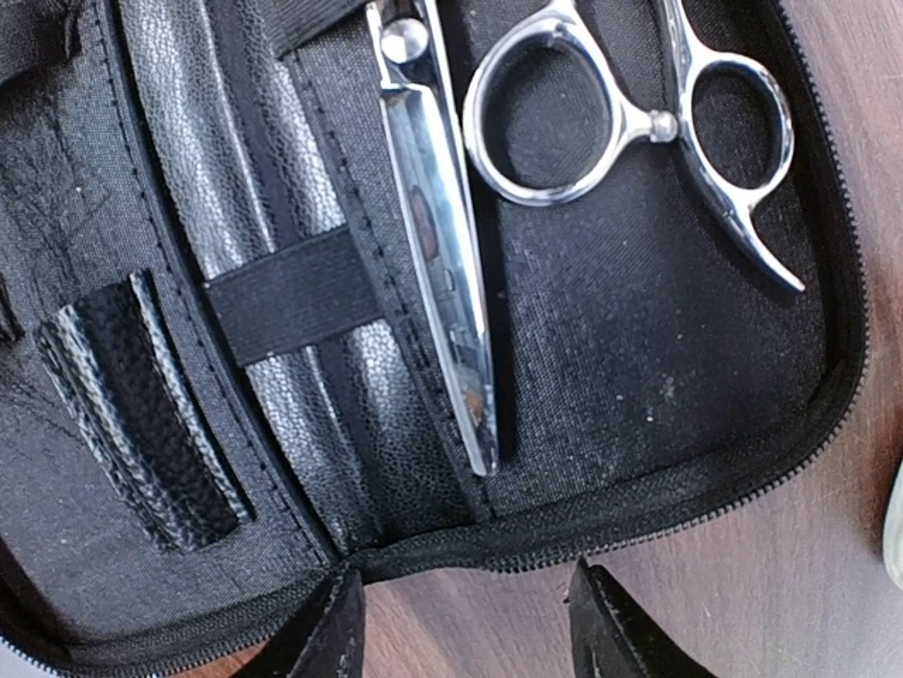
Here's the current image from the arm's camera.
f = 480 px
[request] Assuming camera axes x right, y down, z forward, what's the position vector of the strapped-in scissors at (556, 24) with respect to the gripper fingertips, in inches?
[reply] (0.5, -4.0, -1.2)
